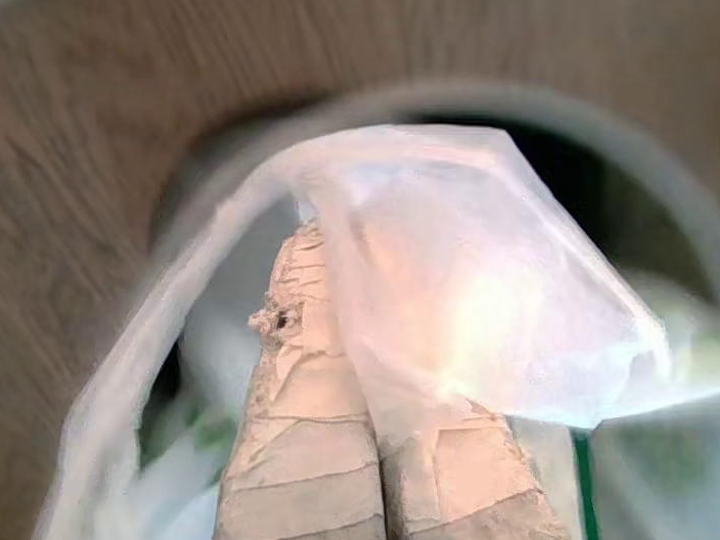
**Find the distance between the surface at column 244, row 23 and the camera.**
462 millimeters.

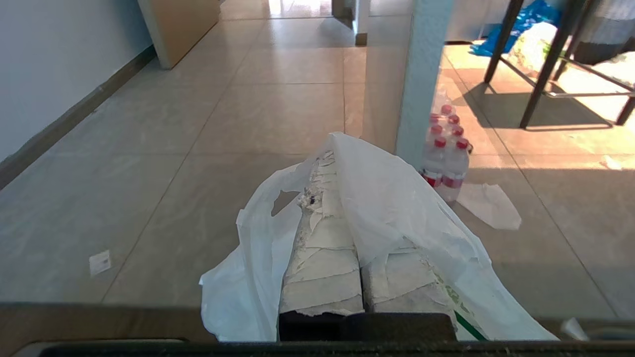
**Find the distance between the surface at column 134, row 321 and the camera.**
757 millimeters.

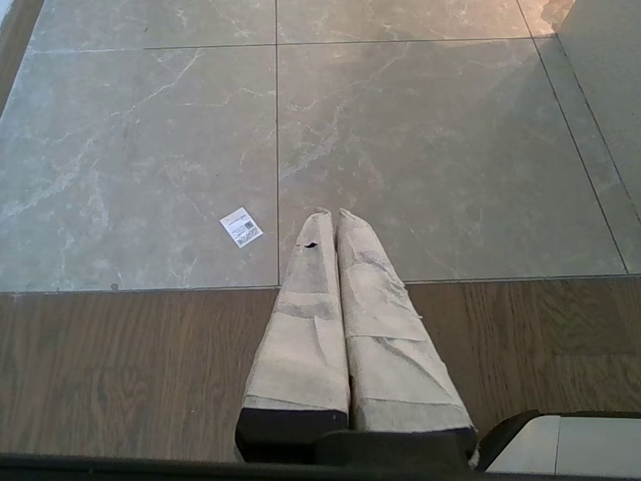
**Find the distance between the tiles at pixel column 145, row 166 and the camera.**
847 millimeters.

